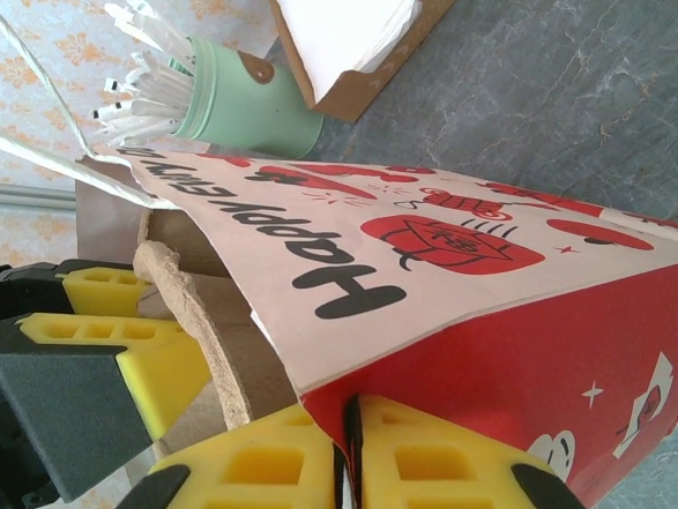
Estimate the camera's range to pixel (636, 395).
15.7 cm
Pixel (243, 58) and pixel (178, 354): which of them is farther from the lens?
pixel (243, 58)
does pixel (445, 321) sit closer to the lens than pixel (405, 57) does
yes
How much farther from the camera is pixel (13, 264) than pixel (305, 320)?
70.5 cm
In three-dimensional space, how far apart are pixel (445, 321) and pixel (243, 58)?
46.4 cm
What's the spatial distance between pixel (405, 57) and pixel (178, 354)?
36.8 cm
